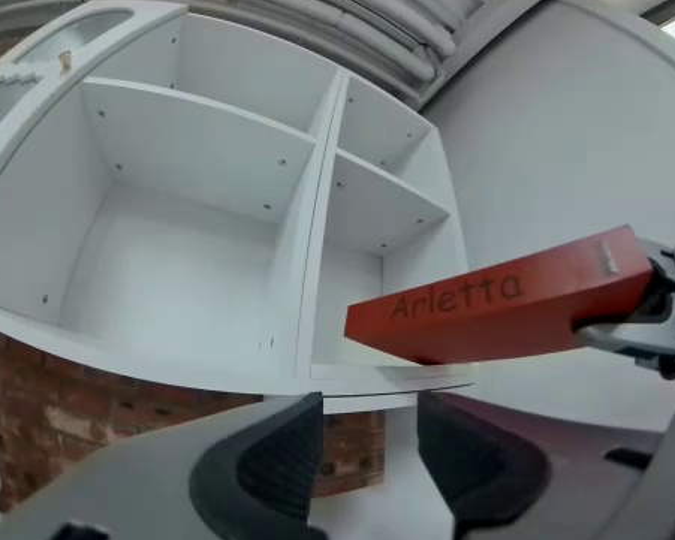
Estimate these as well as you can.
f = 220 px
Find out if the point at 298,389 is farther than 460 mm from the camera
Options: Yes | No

No

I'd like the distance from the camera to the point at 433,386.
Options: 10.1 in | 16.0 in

10.1 in

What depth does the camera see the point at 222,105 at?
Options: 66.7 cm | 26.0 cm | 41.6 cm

26.0 cm

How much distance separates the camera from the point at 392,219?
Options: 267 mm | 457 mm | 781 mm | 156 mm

457 mm

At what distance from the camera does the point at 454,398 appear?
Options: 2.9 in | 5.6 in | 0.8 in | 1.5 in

2.9 in

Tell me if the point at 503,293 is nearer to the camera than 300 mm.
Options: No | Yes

Yes

